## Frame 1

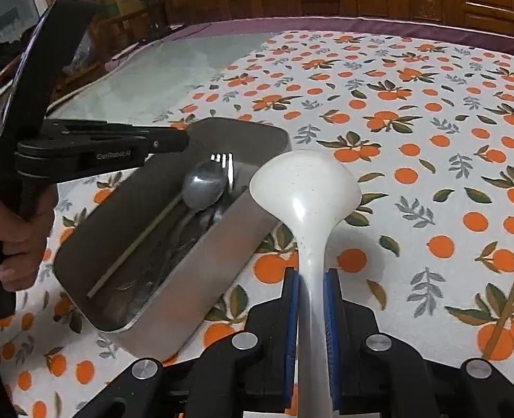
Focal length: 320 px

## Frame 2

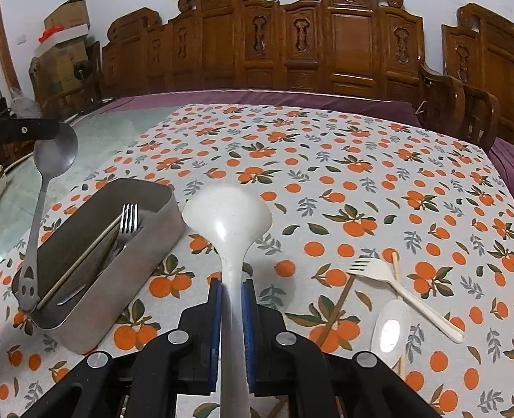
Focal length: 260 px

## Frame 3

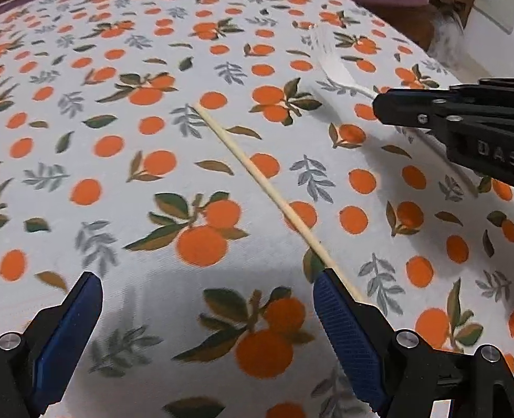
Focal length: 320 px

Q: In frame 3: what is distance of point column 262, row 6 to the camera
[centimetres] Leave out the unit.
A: 35.5
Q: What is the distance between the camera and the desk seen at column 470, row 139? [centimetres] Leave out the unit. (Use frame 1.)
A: 27.6
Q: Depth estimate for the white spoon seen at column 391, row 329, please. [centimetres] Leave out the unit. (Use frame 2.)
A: 18.4
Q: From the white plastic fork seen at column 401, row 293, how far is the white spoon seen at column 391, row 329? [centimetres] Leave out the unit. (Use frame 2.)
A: 3.8
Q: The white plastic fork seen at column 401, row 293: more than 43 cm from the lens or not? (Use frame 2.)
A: no
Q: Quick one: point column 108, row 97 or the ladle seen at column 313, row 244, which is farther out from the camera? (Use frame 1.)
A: point column 108, row 97
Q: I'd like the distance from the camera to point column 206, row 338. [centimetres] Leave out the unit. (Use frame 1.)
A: 20.8
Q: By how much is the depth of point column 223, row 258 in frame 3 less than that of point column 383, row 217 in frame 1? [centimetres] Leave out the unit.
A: 6.9
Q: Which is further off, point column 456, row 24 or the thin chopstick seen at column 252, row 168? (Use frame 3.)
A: point column 456, row 24
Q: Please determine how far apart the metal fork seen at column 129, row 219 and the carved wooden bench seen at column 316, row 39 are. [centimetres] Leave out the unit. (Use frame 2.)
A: 118.8
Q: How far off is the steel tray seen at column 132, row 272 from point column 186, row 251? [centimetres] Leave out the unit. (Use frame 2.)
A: 7.0
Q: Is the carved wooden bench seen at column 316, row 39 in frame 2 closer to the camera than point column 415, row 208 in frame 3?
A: no
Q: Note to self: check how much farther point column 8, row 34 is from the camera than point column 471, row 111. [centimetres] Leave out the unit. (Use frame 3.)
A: 18.8
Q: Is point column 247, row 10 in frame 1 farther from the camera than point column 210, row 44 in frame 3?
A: yes
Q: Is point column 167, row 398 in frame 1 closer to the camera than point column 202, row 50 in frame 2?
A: yes
